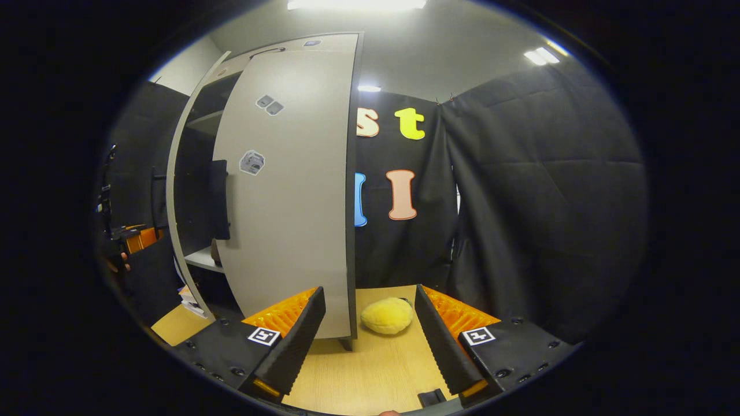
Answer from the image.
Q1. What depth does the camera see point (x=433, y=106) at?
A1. The depth is 105.5 cm.

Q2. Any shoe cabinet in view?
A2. yes

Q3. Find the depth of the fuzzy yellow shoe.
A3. Close to 50.8 cm.

